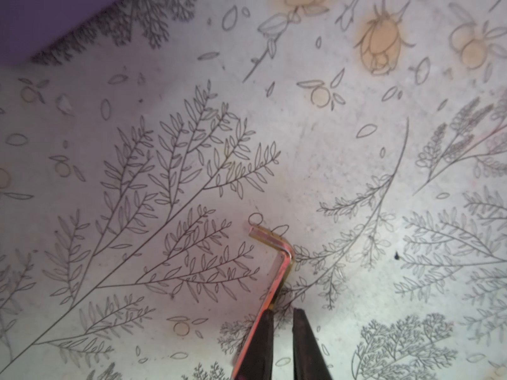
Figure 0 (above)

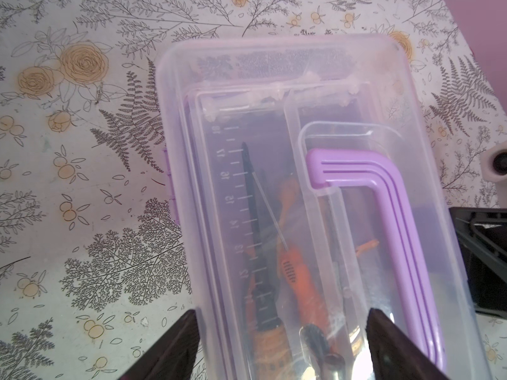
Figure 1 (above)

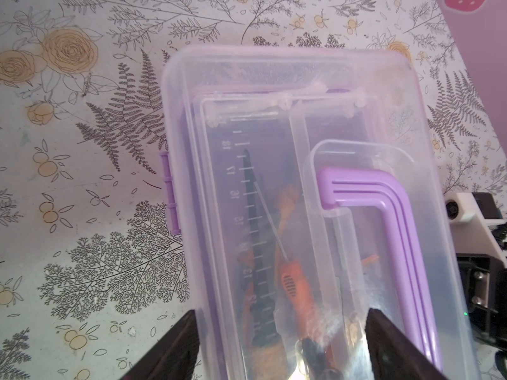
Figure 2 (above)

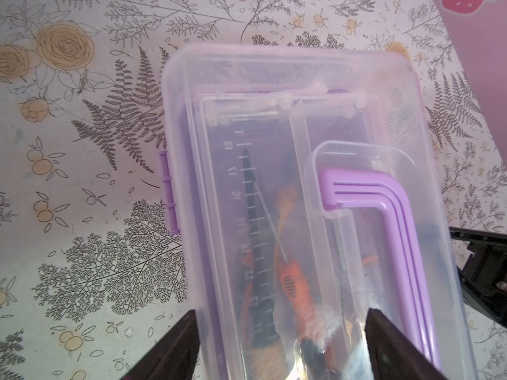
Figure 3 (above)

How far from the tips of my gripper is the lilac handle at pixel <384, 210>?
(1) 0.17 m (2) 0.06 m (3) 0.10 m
2
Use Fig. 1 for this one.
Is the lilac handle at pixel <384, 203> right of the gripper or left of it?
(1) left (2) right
2
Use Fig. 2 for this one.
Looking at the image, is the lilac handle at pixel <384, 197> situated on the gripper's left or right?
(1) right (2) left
1
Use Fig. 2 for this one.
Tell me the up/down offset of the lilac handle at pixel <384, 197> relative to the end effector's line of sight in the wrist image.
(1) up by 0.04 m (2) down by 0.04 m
1
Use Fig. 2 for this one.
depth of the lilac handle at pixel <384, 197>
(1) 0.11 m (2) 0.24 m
1
